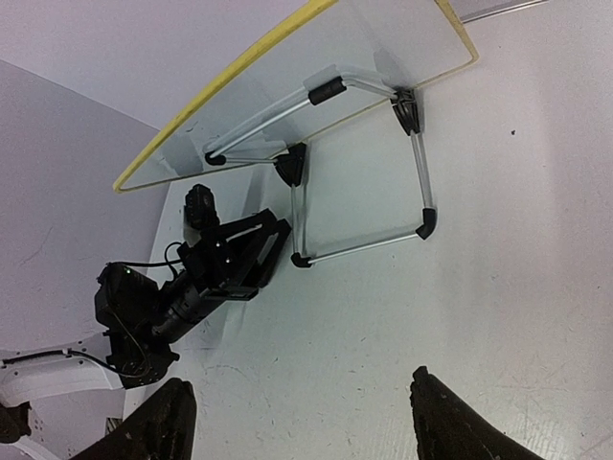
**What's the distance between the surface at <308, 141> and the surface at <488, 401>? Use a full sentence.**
In the real scene, the surface at <308, 141> and the surface at <488, 401> are separated by 35.5 cm, point to point.

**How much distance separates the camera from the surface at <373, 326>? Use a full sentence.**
Relative to the camera, the surface at <373, 326> sits at a depth of 27.2 cm.

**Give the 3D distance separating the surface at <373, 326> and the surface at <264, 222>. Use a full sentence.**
As the crow flies, the surface at <373, 326> to the surface at <264, 222> is 15.0 cm.

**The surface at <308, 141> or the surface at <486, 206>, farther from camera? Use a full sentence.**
Depth comparison of the surface at <308, 141> and the surface at <486, 206>: the farther is the surface at <308, 141>.

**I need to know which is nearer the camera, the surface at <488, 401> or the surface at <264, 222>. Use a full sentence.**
In this photo, of the surface at <488, 401> and the surface at <264, 222>, the one closer to the camera is the surface at <488, 401>.

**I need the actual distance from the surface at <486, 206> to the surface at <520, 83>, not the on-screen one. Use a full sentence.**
In the real scene, the surface at <486, 206> and the surface at <520, 83> are separated by 12.0 cm, point to point.

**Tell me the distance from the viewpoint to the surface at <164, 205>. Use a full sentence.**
Relative to the camera, the surface at <164, 205> sits at a depth of 77.1 cm.

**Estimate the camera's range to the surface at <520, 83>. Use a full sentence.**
The camera is separated from the surface at <520, 83> by 22.5 cm.

